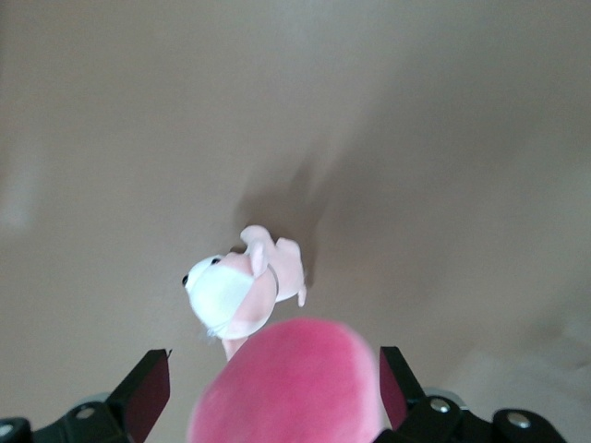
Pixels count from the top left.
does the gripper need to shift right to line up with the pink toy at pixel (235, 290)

No.

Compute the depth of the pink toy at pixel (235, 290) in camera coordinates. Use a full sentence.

Along the camera's viewing axis, the pink toy at pixel (235, 290) is 0.412 meters out.

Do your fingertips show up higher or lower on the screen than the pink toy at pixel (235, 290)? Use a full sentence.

The fingertips are lower in the image.

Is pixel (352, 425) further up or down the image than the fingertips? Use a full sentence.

In the image, pixel (352, 425) appears further down.

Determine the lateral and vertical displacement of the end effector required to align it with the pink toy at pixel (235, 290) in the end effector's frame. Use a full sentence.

In the tool frame, pointing the fingers straight at the pink toy at pixel (235, 290) calls for a shift of 0.059 meters to the left and 0.046 meters down.

